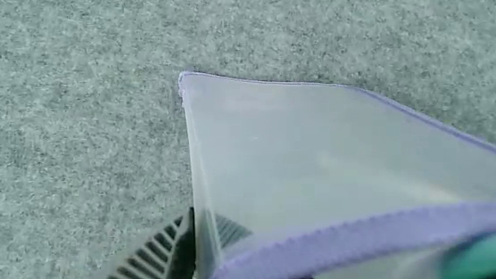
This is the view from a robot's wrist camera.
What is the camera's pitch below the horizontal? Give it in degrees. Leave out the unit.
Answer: 74
